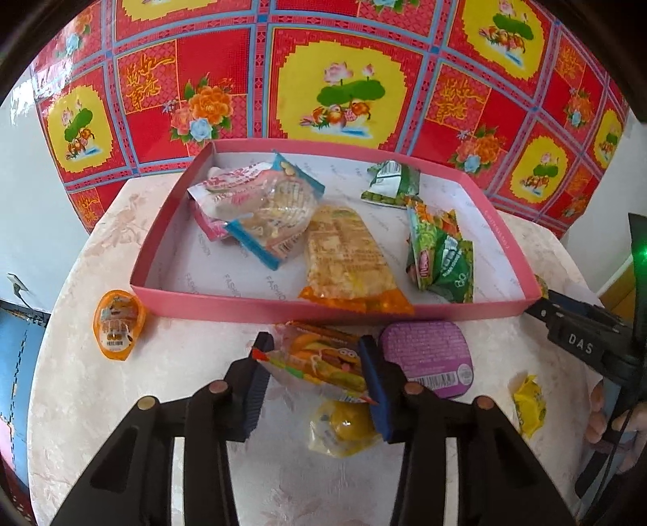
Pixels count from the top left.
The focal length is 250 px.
How far is the pink tray seen at column 283, row 304 from me, looking through this camera?
[A] 186mm
[B] 109mm
[C] 63mm
B
How far from the pink tray seen at column 283, row 304 is the orange snack packet seen at column 320, row 360?
[A] 87mm
[B] 50mm
[C] 29mm
C
how far is the spot at column 276, row 250 from the spot at column 263, row 474 in real life
[A] 121mm
[B] 55mm
[C] 81mm
A
I'd like the distance from the camera to the orange snack packet seen at column 320, row 360.
[A] 50mm
[B] 100mm
[C] 399mm
[D] 199mm
B
